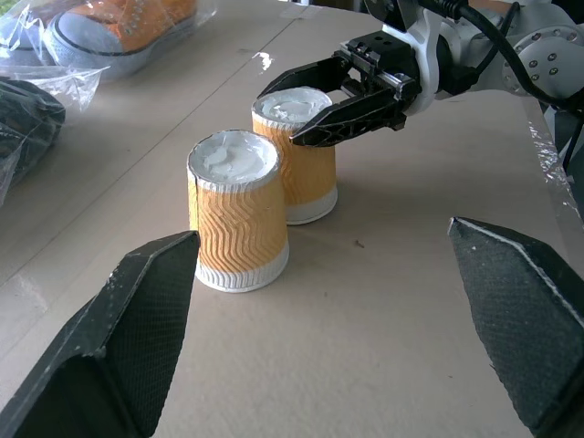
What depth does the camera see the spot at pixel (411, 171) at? 13.3 inches.
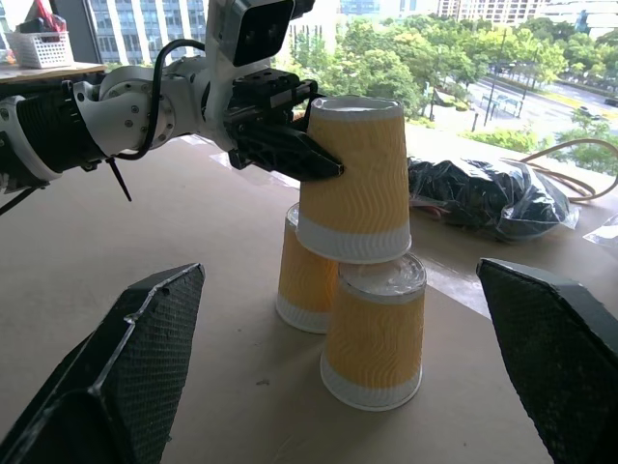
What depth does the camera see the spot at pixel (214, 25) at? 9.3 inches.
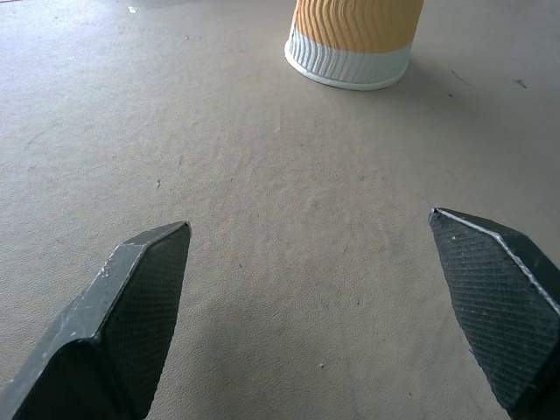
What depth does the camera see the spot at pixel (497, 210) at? 5.5 inches.
